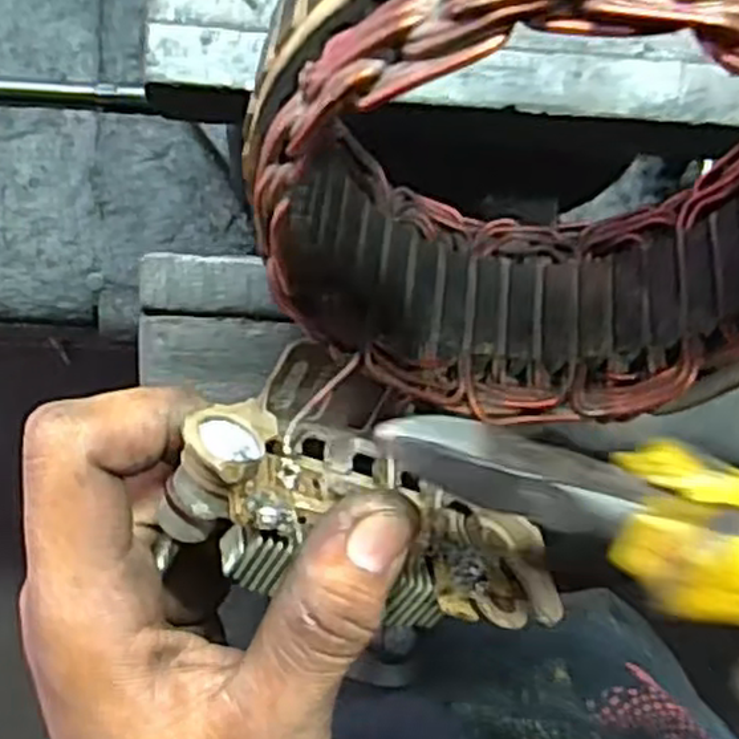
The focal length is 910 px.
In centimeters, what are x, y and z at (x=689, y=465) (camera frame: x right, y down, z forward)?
(6.5, 2.0, 19.1)

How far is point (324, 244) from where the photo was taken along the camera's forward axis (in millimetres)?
200

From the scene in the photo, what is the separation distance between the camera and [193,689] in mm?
199

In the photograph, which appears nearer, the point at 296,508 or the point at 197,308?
the point at 296,508

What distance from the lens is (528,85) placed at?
0.25 metres

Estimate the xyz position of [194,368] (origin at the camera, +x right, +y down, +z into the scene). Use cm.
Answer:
(-4.7, 0.0, 24.1)

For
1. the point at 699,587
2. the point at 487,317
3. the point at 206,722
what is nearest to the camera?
the point at 699,587

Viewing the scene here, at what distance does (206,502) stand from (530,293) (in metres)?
0.10

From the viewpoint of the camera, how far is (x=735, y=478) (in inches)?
7.51

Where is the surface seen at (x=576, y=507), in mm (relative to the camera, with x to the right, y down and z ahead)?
(39, 27, 176)

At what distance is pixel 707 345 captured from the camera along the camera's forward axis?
0.20m

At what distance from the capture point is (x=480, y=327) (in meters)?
0.23

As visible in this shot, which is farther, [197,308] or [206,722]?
[197,308]

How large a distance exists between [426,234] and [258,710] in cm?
12.4

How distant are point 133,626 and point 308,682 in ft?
0.13

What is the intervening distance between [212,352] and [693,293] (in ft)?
0.39

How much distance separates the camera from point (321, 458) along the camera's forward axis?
0.22m

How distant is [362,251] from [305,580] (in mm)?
76

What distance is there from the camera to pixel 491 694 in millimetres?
418

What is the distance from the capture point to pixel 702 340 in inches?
8.10

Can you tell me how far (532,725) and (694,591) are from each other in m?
0.26

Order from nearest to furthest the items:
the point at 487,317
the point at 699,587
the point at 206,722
the point at 699,587, the point at 206,722, the point at 487,317
